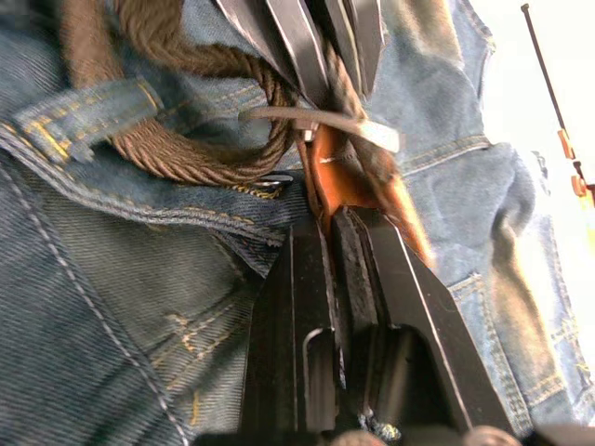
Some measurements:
<question>Say whether the spot at pixel (85, 406) is located less than 65 mm from the camera that shot this. (Y/N)</question>
<answer>N</answer>
<question>Say whether the spot at pixel (558, 262) is located less than 900 mm from the camera that shot this. (Y/N)</question>
<answer>Y</answer>
<question>Say whether the spot at pixel (573, 235) is located less than 800 mm from the camera that shot this. (Y/N)</question>
<answer>Y</answer>
<question>Say whether the spot at pixel (16, 309) is located less than 200 mm from the camera that shot this. (Y/N)</question>
<answer>Y</answer>
